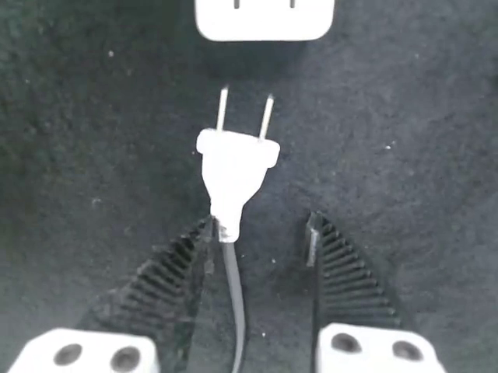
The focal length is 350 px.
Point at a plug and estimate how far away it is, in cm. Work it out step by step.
Pixel: (237, 159)
Opposite edges: (197, 144), (264, 178)
Size in pixels = √((264 - 197)² + (178 - 144)²) = 75 px
True size ≈ 2.4 cm
Distance from the camera = focal length × true size / size in pixels = 350 × 2.4 / 75 = 11.2 cm
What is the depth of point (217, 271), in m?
0.136
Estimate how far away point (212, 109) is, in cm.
10.8
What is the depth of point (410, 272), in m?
0.133
